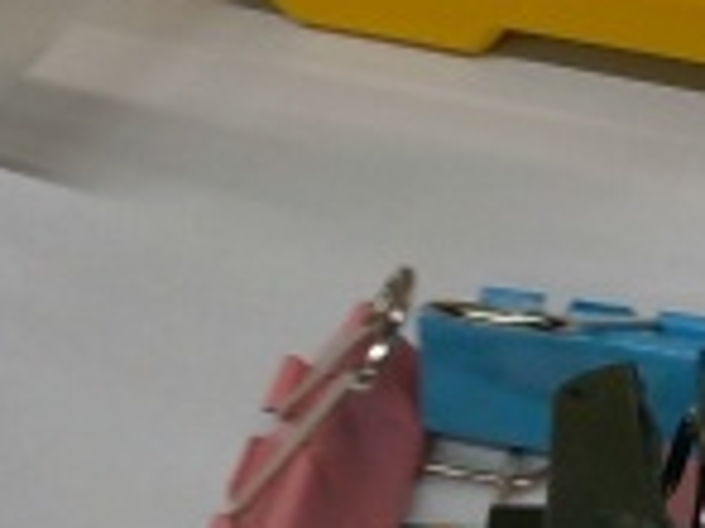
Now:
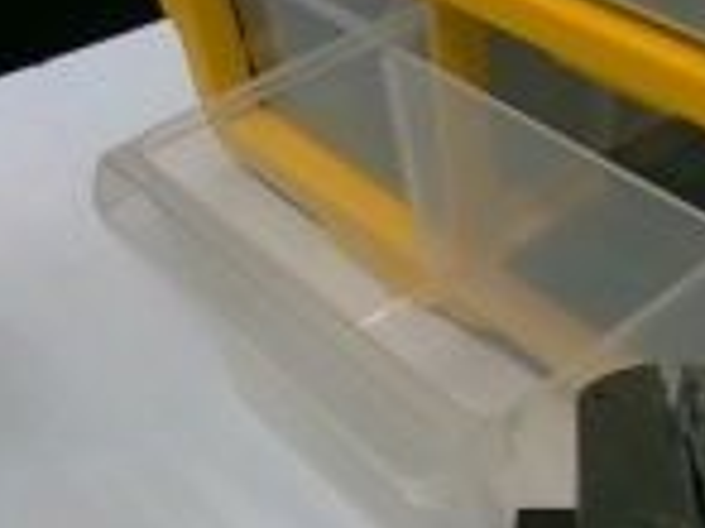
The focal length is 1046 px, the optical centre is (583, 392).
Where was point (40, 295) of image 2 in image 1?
out of view
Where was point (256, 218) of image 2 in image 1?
out of view
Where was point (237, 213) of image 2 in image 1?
out of view
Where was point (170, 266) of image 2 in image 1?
out of view
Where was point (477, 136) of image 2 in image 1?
out of view
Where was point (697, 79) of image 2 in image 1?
out of view
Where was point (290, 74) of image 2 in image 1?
out of view
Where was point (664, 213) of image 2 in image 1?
out of view
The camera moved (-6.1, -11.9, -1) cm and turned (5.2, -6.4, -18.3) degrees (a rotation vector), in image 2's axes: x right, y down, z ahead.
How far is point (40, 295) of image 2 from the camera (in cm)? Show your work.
Same point in image 1: out of view, so can't triangulate
Estimated depth ≈ 34.6 cm
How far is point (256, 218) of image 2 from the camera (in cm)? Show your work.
Same point in image 1: out of view, so can't triangulate
Estimated depth ≈ 24.3 cm
